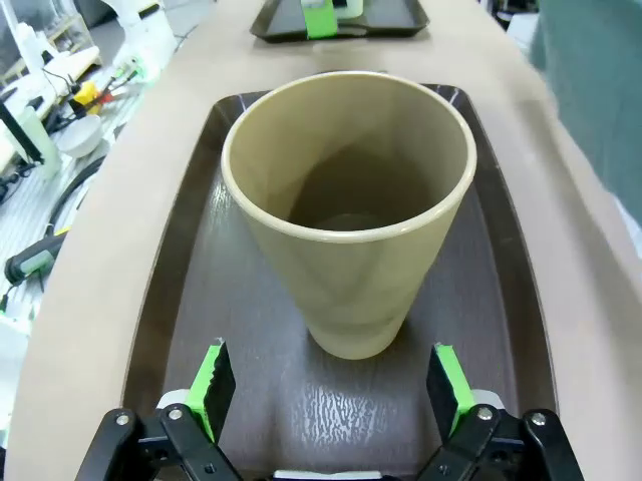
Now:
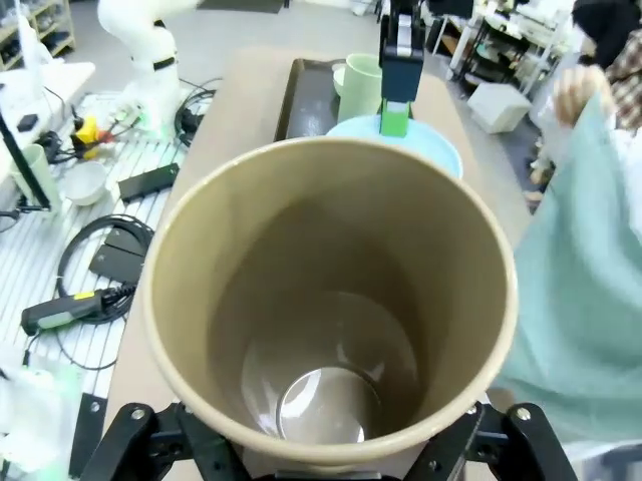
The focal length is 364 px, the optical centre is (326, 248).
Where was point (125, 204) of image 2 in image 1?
hidden
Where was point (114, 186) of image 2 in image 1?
[111, 135]
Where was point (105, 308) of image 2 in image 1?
hidden
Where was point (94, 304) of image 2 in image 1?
hidden
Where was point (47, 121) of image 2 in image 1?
[52, 102]
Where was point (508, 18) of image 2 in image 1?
out of view
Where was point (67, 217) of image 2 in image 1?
[66, 172]
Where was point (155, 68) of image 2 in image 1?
[142, 17]
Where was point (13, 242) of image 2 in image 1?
[16, 208]
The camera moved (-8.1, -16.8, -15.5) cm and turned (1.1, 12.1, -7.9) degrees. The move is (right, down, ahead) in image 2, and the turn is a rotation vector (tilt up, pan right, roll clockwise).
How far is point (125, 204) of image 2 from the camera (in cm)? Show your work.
Match in image 1: hidden, so can't triangulate
Depth by eye ~ 70.8 cm
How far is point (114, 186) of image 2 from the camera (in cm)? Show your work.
Match in image 1: (111, 135)
Lens distortion: too large to triangulate
Depth by eye ~ 72.6 cm
